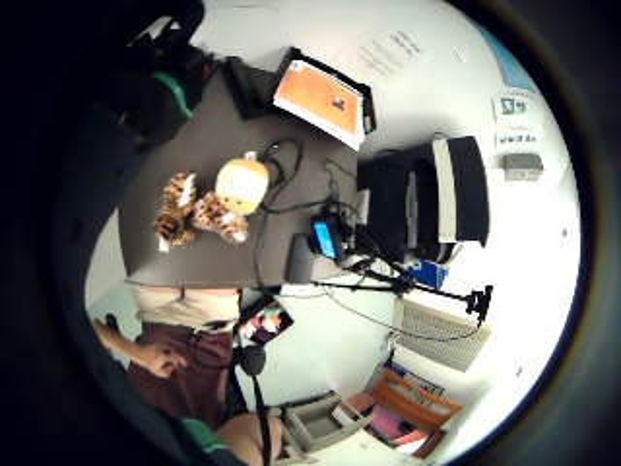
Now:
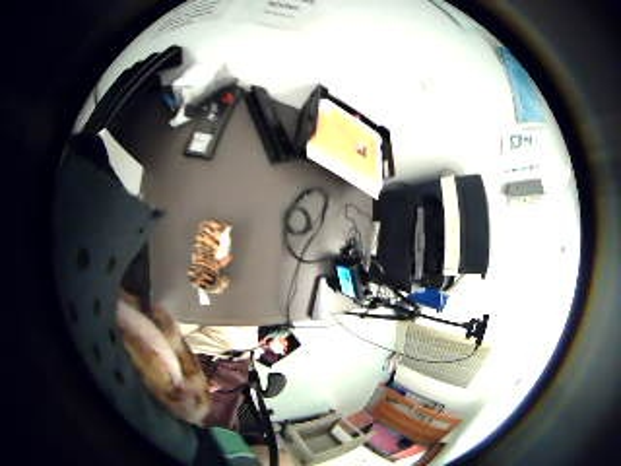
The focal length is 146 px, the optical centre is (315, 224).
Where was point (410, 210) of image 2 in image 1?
[401, 176]
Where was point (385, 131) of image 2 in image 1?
[365, 87]
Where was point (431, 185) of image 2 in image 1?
[422, 149]
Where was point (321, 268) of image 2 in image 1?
[297, 226]
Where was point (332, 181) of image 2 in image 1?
[309, 138]
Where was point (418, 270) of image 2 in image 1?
[411, 238]
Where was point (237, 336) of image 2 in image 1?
[217, 306]
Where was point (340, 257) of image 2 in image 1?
[320, 215]
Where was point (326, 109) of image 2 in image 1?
[298, 65]
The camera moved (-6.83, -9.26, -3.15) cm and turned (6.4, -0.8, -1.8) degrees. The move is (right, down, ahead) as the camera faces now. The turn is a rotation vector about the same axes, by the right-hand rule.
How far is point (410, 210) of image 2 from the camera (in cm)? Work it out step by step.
Same point in image 1: (401, 176)
Lens distortion: too large to triangulate
Estimated depth ≈ 77.2 cm
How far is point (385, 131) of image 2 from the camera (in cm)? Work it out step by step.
Same point in image 1: (365, 87)
Lens distortion: too large to triangulate
Estimated depth ≈ 50.6 cm
